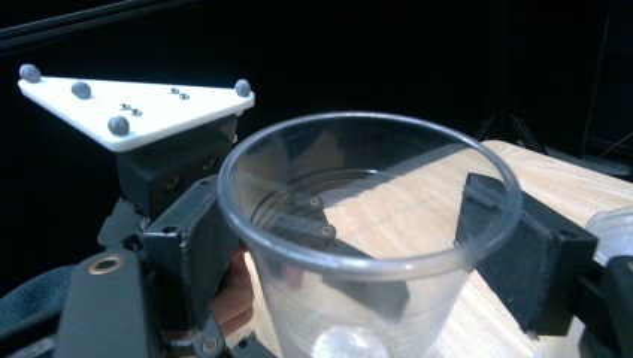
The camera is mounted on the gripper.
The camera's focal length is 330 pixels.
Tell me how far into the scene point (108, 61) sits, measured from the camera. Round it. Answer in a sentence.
It's 67 cm away.
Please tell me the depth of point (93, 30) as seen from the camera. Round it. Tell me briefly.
Roughly 65 cm from the viewpoint.
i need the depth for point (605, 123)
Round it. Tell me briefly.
About 115 cm from the camera.
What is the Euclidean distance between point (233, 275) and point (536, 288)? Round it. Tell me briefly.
Just about 15 cm.
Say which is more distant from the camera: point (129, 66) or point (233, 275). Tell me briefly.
Point (129, 66).
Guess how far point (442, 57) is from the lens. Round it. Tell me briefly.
About 111 cm from the camera.
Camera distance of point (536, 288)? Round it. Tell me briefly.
7 cm from the camera.
